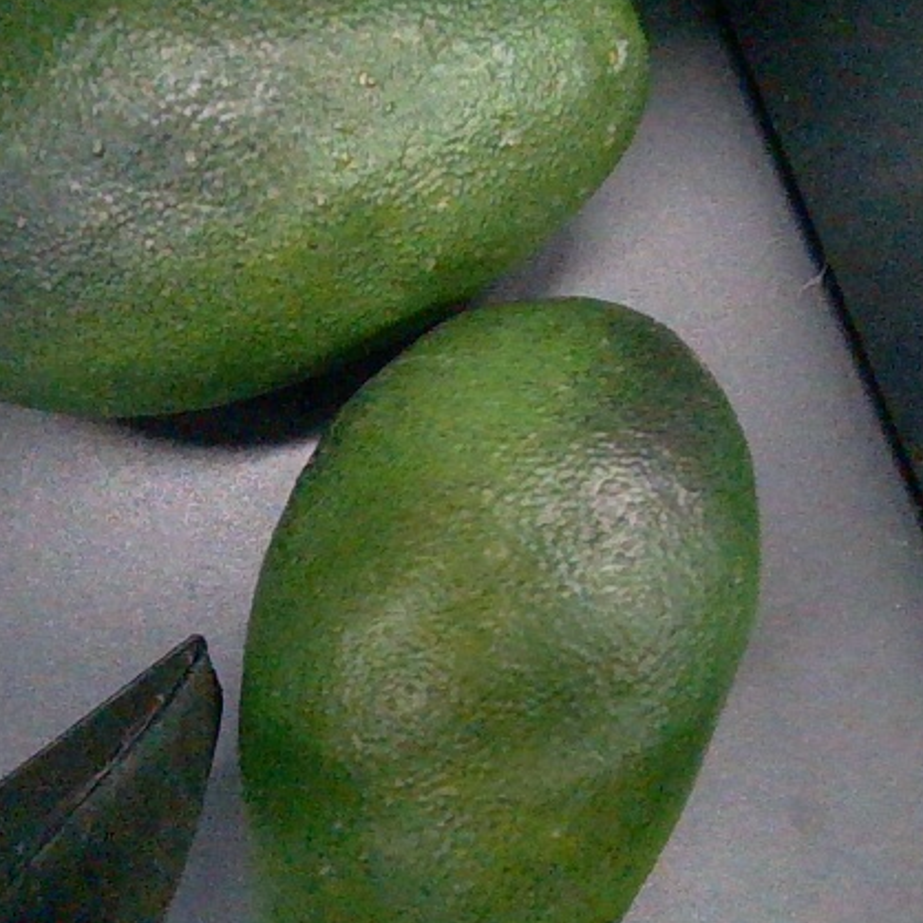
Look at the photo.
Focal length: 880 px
Hand cam up/down from the gripper axis for the avocado:
Up.
